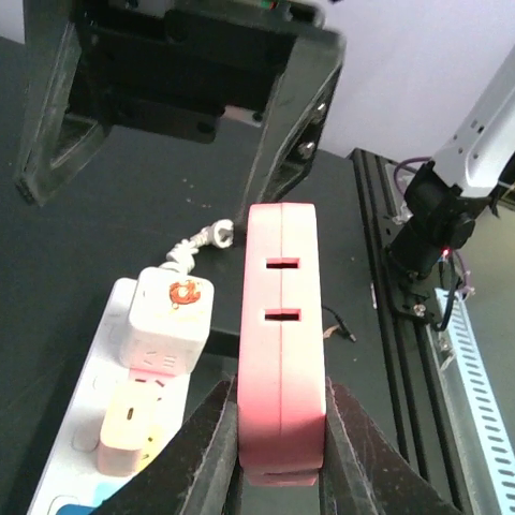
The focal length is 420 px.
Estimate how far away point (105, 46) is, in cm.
18.1
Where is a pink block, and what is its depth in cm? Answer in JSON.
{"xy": [281, 370], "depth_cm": 7.9}
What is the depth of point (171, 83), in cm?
19.1
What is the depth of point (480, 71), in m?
0.72
